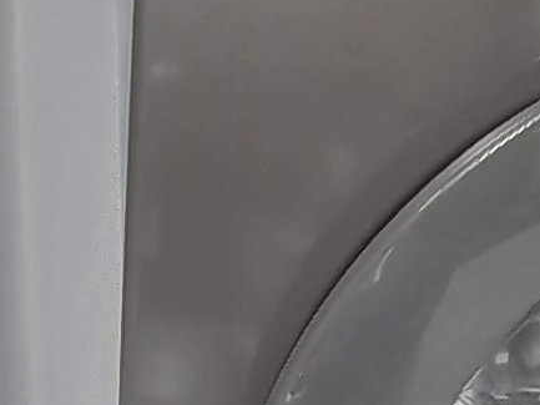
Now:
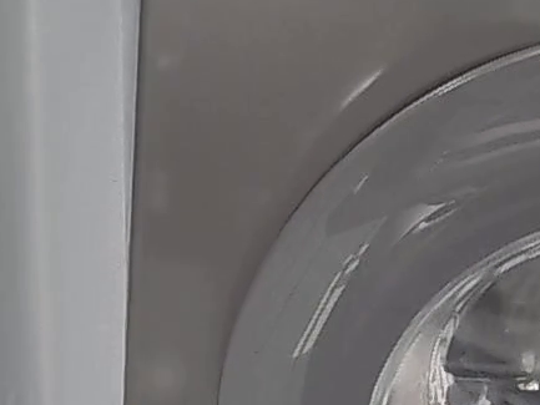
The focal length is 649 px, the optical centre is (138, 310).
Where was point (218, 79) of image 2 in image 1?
[239, 95]
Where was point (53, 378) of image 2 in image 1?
out of view
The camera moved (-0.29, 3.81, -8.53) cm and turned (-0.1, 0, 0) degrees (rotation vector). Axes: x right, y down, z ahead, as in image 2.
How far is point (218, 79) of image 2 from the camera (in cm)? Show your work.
Same point in image 1: (239, 95)
Lens distortion: too large to triangulate
Depth ≈ 33.4 cm
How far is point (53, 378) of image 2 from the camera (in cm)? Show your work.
Same point in image 1: out of view, so can't triangulate
Depth ≈ 103.9 cm
